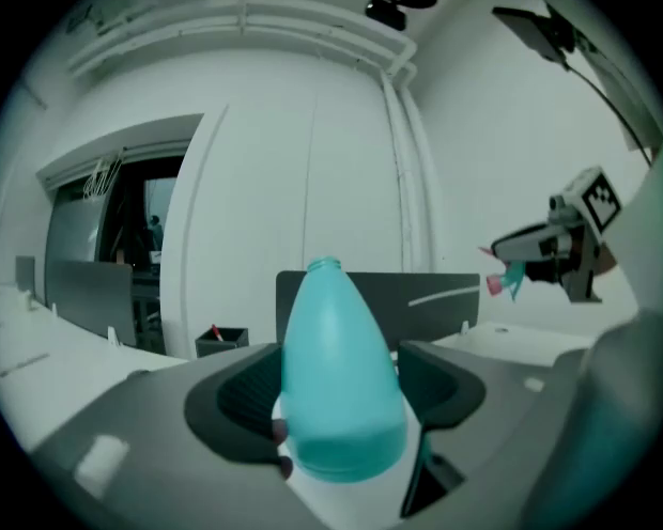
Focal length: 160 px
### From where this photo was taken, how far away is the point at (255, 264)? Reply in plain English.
From the viewpoint of this photo, the point at (255, 264) is 56.7 cm away.

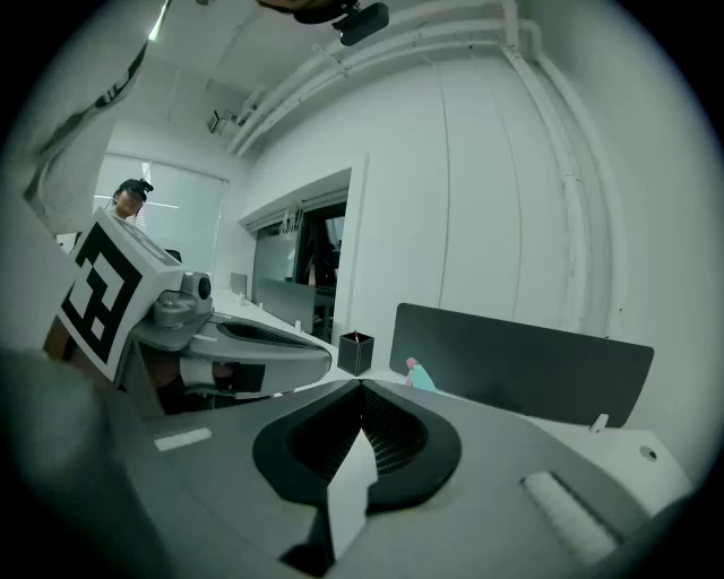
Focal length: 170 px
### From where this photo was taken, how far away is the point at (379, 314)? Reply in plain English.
From the viewpoint of this photo, the point at (379, 314) is 84.5 cm away.

